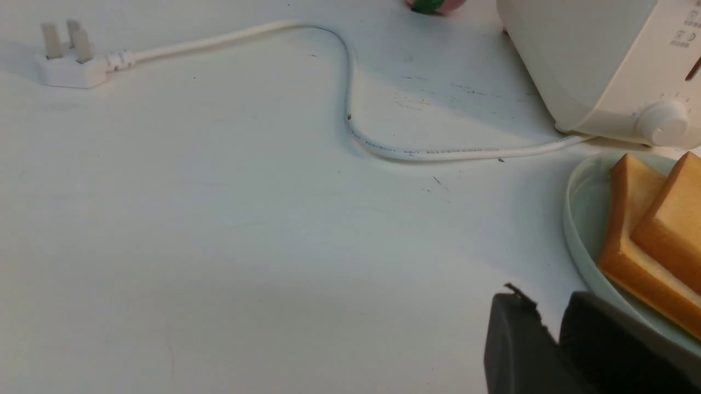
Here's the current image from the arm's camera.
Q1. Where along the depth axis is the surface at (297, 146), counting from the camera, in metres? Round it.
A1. Depth: 0.31 metres.

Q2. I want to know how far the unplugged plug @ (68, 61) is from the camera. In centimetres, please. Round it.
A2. Somewhere near 30 centimetres.

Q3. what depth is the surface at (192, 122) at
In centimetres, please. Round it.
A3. Looks like 31 centimetres.

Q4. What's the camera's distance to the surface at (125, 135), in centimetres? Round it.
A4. It's 28 centimetres away.

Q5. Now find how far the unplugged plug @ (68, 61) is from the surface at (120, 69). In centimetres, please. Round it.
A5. Somewhere around 3 centimetres.

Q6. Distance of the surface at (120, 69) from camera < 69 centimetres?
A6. yes

